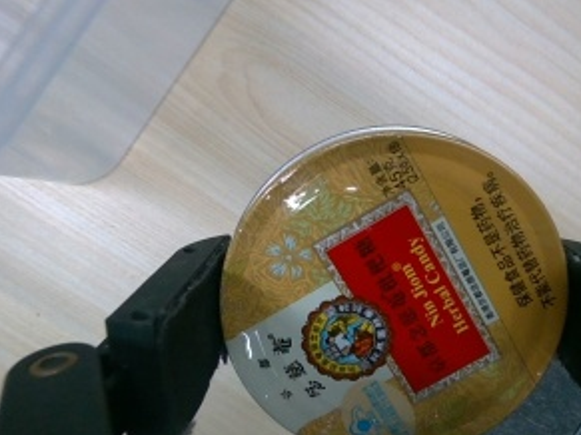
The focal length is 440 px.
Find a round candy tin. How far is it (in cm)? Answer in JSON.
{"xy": [394, 278], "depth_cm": 7.4}
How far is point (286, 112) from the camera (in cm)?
23.4
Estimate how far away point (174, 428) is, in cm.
6.6
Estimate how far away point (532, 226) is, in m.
0.075
